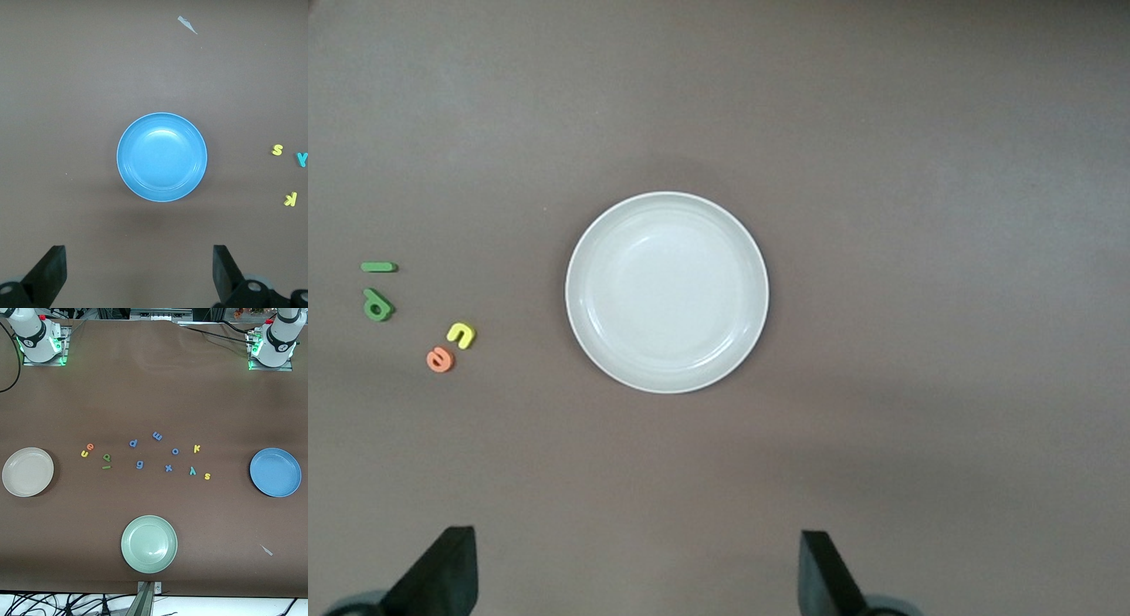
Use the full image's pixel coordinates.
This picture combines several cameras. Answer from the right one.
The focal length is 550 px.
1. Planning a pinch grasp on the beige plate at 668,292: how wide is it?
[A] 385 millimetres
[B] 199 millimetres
[B] 199 millimetres
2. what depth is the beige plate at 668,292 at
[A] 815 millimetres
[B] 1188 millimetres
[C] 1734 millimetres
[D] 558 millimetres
[D] 558 millimetres
